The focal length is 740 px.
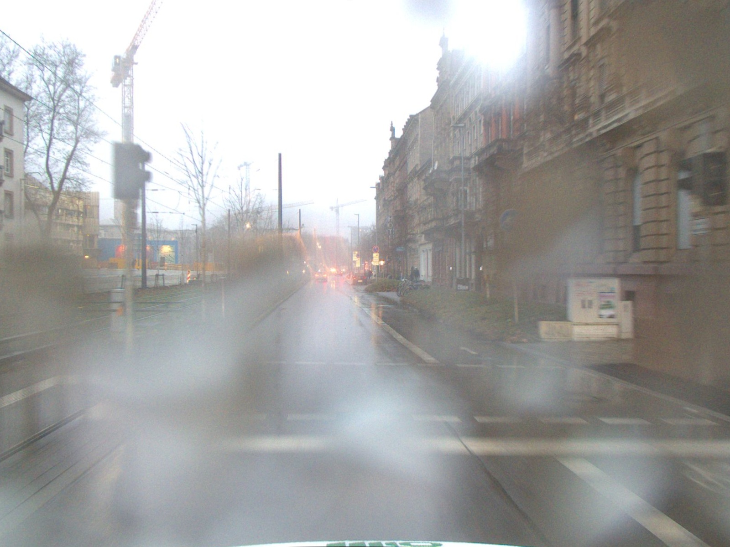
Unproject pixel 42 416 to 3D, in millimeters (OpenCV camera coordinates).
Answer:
(-2689, 1138, 6075)

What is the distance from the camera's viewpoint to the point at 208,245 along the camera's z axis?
19669 millimetres

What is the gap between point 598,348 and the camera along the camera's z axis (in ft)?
58.9

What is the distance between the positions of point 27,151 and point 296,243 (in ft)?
94.0

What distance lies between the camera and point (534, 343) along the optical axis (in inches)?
731

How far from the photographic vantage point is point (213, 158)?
19.6 m

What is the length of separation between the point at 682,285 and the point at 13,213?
169ft

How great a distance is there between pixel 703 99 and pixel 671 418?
1486cm

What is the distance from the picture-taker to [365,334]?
6492 cm

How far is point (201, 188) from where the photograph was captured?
64.4ft

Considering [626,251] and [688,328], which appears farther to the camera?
[626,251]

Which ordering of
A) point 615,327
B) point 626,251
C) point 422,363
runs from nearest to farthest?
point 422,363, point 615,327, point 626,251

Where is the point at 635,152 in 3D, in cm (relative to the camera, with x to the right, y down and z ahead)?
(906, -386, 2489)

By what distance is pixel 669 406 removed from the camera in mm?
8910

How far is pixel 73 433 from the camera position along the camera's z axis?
672 cm

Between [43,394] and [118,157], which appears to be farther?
[118,157]

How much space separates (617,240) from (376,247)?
128 ft

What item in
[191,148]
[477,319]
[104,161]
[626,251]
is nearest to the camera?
[104,161]

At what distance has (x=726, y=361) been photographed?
1293 centimetres

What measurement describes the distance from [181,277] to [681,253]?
5693 centimetres

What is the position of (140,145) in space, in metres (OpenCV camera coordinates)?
(-3.06, -1.67, 9.96)

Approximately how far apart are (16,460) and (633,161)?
2378 centimetres

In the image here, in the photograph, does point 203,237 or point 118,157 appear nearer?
point 118,157
